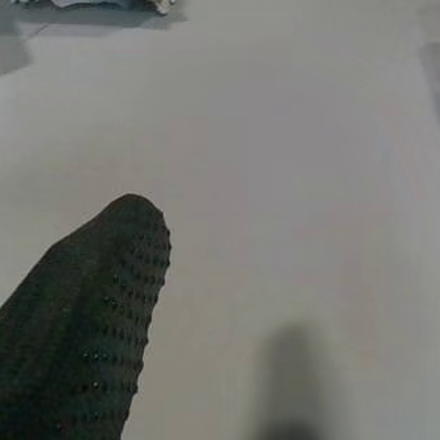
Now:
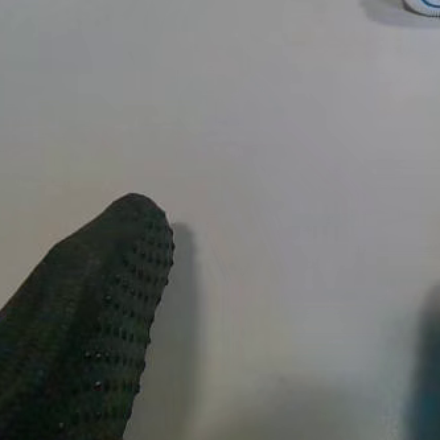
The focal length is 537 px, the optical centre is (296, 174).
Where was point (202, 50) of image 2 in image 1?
[342, 251]
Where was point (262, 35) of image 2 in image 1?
[393, 233]
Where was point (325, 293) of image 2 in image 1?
out of view
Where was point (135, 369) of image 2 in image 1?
on the gripper
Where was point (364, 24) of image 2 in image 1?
out of view
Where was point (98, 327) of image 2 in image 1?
on the gripper
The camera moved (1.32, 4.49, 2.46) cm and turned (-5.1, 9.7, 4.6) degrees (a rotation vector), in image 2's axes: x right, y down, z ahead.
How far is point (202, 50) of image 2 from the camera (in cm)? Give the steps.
Match in image 1: (342, 251)
Lens distortion: small
Without the rotation = (342, 251) rotated by (5.1, -9.7, -4.6) degrees = (255, 202)
Parallax in y = 202 - 50 = 152 px
Pixels from centre = 202 - 174 = 28 px
Depth = (focal length · move down - pixels from centre · move ahead) / parallax = (537 · 4.49 - 28 · 2.46) / 152 = (2411.13 - 68.88) / 152 = 2342.25 / 152 = 15.4 cm
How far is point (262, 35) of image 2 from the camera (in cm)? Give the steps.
Match in image 1: (393, 233)
Lens distortion: small
Without the rotation = (393, 233) rotated by (5.1, -9.7, -4.6) degrees = (303, 180)
Parallax in y = 180 - 35 = 145 px
Pixels from centre = 180 - 174 = 6 px
Depth = (focal length · move down - pixels from centre · move ahead) / parallax = (537 · 4.49 - 6 · 2.46) / 145 = (2411.13 - 14.76) / 145 = 2396.37 / 145 = 16.5 cm
